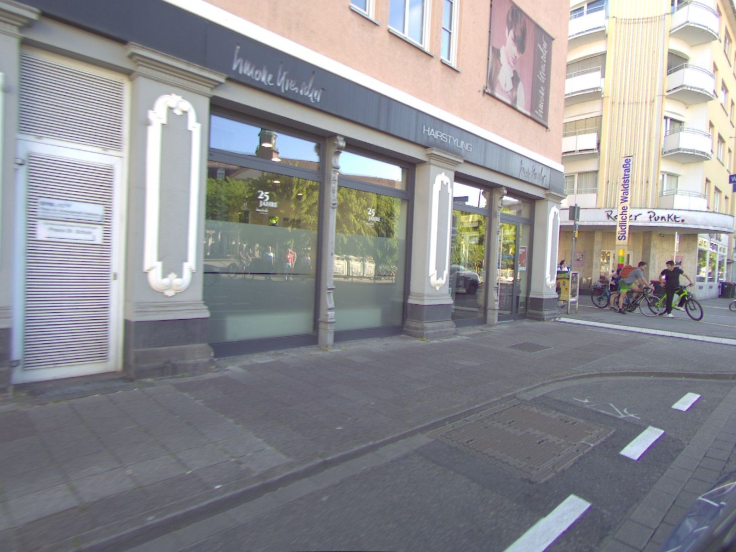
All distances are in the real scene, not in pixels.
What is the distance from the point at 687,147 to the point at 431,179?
22368 millimetres

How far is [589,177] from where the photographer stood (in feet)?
86.6

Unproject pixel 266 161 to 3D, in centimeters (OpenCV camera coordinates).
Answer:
(-134, -145, 592)

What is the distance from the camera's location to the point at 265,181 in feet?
35.7

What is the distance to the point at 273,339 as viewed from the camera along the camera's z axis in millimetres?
6197

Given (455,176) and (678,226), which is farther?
(678,226)

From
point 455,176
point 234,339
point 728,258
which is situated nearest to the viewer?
point 234,339

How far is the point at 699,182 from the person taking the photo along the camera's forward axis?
2585cm

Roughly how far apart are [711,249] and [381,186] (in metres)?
28.9

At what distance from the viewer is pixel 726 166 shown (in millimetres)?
29791

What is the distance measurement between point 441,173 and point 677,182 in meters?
24.6

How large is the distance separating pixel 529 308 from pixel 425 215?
5150 millimetres

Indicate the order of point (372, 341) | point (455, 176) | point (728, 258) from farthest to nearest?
1. point (728, 258)
2. point (455, 176)
3. point (372, 341)

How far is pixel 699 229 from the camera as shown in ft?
83.0

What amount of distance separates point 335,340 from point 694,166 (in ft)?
89.5

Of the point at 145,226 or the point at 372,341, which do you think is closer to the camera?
the point at 372,341

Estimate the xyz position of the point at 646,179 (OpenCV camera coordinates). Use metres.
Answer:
(14.78, -4.93, 25.02)

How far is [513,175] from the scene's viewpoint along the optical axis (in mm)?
10327

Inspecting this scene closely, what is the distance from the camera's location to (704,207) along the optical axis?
75.6 feet

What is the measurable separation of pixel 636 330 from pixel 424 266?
573 cm

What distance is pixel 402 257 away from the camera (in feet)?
27.9

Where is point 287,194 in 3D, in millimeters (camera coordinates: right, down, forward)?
(-2246, -2181, 12579)

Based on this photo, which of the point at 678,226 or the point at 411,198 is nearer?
the point at 411,198
